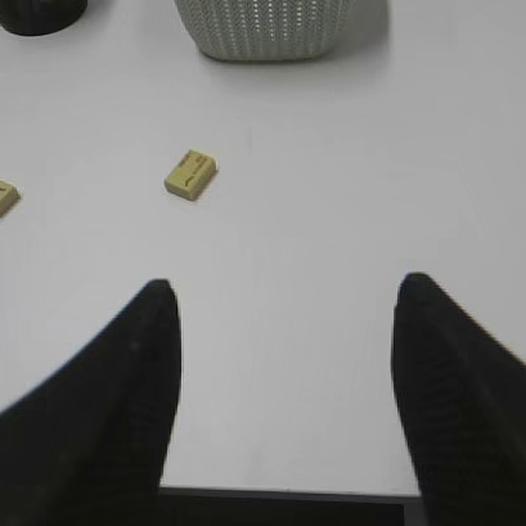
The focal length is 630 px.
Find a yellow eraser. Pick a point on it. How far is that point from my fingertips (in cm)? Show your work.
Where the fingertips would meet: pixel (289, 326), depth ~ 12.1 cm
Yellow eraser: pixel (188, 179), depth ~ 40.9 cm
Forward = object depth - fingertip depth = 40.9 - 12.1 = 28.8 cm
Right of the fingertips ~ -6.9 cm
Down from the fingertips ~ -3.5 cm
Distance = sqrt(forward**2 + right**2 + down**2) = sqrt(28.8**2 + (-6.9)**2 + (-3.5)**2) = 29.8 cm
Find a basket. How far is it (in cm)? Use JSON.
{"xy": [232, 4], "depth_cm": 43.8}
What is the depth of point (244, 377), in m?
0.336
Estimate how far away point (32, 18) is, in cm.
51.3
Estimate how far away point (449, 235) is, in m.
0.387
